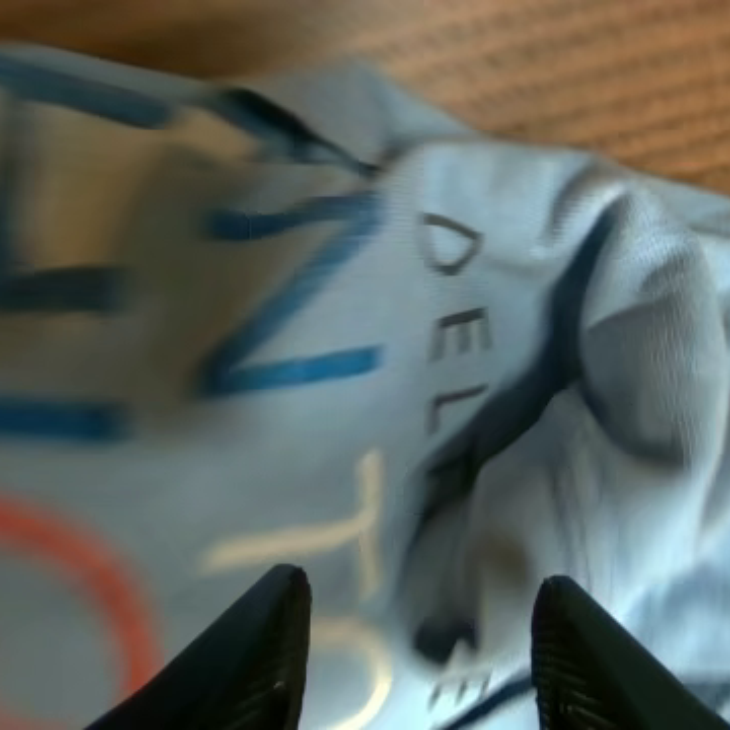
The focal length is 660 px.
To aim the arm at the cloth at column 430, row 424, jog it 2 millimetres right and 1 millimetre up.
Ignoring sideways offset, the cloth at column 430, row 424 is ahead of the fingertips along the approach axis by 47 millimetres.
